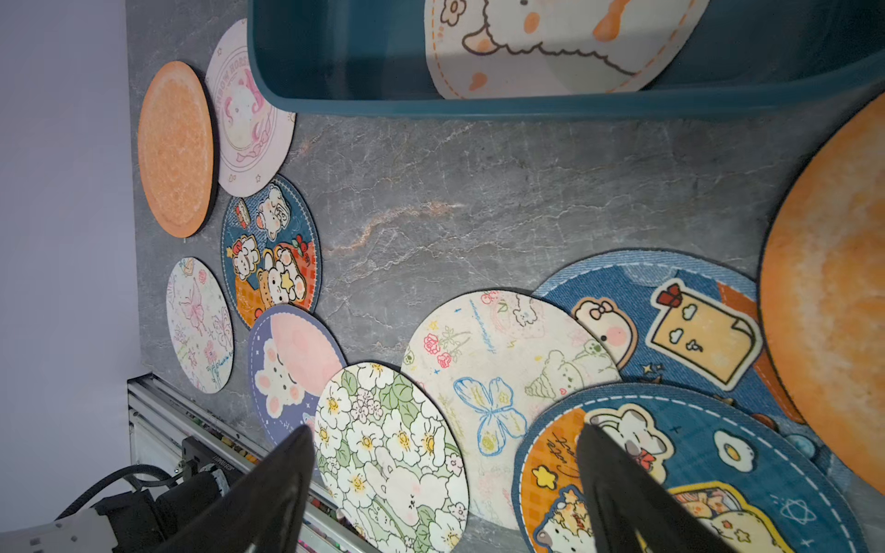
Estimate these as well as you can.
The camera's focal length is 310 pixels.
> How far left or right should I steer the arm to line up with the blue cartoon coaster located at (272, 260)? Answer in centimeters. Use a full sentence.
Compared with the fingertips, the blue cartoon coaster located at (272, 260) sits off to the side by 19.3 cm to the left.
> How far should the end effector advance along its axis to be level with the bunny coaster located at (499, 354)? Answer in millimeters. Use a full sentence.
Along the tool axis, the bunny coaster located at (499, 354) sits beyond the tool tip by 119 mm.
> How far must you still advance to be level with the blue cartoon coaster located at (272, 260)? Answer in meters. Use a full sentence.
Looking down the gripper's axis, the fingertips are behind the blue cartoon coaster located at (272, 260) by 0.251 m.
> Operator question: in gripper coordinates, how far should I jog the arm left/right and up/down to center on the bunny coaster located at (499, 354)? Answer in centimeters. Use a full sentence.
The sideways and vertical offset from the gripper's axis to the bunny coaster located at (499, 354) is 4.1 cm to the right and 6.6 cm down.
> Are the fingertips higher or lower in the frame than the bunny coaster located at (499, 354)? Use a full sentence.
In the frame, the fingertips appear lower than the bunny coaster located at (499, 354).
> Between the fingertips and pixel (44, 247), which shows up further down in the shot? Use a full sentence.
The fingertips are further down in the shot.
